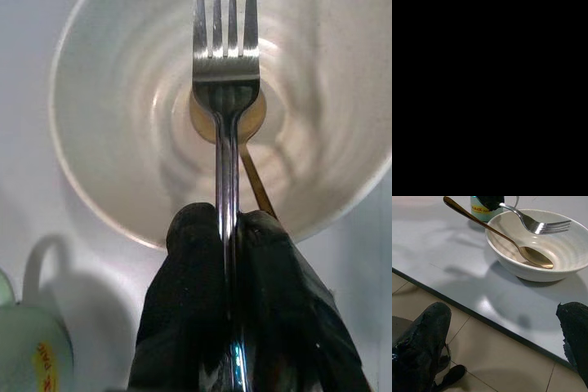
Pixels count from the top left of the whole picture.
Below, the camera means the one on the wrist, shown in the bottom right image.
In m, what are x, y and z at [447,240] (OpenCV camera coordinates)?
(-0.076, -0.096, 0.300)

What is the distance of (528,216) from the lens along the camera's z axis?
251mm

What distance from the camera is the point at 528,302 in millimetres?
221

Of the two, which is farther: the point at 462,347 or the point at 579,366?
the point at 462,347

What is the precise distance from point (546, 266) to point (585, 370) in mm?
201

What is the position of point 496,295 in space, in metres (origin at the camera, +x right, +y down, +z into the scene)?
(0.009, 0.003, 0.230)

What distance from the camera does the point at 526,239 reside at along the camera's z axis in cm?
28.0

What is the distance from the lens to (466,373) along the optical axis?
80.0 centimetres

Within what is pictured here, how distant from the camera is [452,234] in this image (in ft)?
1.014

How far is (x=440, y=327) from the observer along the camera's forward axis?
0.269 feet

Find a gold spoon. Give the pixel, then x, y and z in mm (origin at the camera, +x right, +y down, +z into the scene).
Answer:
(497, 234), at (12, -89, 249)

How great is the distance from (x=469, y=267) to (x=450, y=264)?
0.106ft

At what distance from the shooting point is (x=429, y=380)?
69mm

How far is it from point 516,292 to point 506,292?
0.014m

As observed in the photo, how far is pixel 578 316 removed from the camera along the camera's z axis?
3.09 inches

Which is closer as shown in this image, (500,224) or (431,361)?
(431,361)

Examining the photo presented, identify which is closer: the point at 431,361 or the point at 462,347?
the point at 431,361

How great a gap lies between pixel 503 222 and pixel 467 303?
0.464 ft
